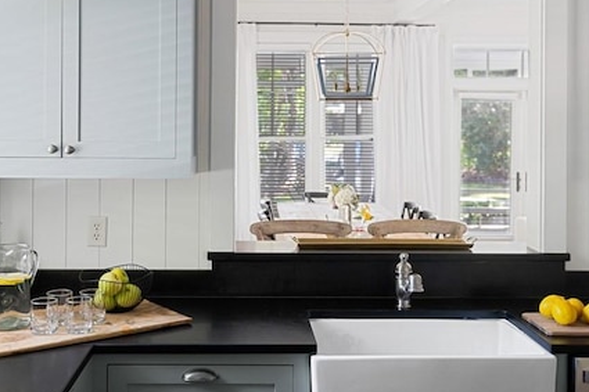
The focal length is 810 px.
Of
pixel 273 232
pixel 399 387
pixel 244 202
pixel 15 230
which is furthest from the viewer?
pixel 244 202

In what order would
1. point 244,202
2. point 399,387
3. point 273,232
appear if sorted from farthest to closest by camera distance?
point 244,202 → point 273,232 → point 399,387

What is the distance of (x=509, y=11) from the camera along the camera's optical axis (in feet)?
25.1

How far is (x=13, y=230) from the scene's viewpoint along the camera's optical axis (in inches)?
107

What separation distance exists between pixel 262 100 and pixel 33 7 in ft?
17.2

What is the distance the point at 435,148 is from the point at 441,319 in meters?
5.15

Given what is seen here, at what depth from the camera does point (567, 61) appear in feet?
9.24

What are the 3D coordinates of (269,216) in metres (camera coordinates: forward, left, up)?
(5.34, 0.17, -0.14)

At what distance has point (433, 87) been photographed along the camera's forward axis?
7628mm

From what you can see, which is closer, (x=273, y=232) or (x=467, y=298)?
(x=467, y=298)

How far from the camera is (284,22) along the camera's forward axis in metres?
7.58

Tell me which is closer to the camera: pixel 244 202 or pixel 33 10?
pixel 33 10

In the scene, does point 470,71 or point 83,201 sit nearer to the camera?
point 83,201

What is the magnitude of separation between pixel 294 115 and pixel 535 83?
4.82m

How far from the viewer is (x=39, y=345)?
6.64 feet

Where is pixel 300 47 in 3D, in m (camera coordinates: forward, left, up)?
(7.59, -0.05, 1.38)

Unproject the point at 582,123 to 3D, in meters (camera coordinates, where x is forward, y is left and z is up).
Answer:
(2.84, -0.99, 0.25)

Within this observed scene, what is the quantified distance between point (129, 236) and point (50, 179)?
0.33m

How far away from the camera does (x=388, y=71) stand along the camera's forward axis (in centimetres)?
766

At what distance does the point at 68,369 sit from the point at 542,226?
1708 millimetres

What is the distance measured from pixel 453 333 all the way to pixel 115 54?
136 centimetres

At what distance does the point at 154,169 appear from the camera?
242 cm

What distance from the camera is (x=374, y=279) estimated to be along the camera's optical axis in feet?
9.11
